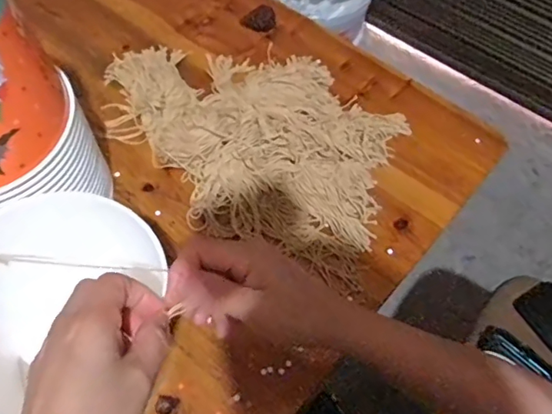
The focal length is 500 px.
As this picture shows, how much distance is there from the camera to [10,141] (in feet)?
1.197

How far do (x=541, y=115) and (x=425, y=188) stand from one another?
3.951ft

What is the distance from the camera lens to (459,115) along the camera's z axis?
0.607 m

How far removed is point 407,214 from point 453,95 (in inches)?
51.56

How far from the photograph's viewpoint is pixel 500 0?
1.347 m

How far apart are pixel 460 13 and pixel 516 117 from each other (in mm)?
351

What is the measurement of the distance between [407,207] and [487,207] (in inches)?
35.05

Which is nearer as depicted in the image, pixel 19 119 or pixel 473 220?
pixel 19 119

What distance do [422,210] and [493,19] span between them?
1.116m

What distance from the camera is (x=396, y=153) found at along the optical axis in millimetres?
574

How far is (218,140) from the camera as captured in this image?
0.531 meters

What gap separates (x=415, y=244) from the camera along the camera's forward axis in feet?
1.701

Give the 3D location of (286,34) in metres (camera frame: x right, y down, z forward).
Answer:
(0.014, -0.234, 0.679)

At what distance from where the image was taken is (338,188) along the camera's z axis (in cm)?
53.3

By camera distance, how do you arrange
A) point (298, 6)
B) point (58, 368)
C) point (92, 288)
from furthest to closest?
point (298, 6) > point (92, 288) > point (58, 368)

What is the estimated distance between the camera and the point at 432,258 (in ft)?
4.316

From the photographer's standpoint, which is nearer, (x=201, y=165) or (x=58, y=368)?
(x=58, y=368)

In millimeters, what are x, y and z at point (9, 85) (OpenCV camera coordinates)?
(-185, -84, 347)

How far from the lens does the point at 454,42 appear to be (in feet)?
5.083

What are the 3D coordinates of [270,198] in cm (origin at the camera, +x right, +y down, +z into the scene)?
(-0.6, -0.8, 51.5)

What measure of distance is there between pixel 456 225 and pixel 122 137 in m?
0.979

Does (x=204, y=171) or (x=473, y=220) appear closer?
(x=204, y=171)

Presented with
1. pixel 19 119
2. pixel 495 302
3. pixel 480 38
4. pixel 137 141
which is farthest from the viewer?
pixel 480 38
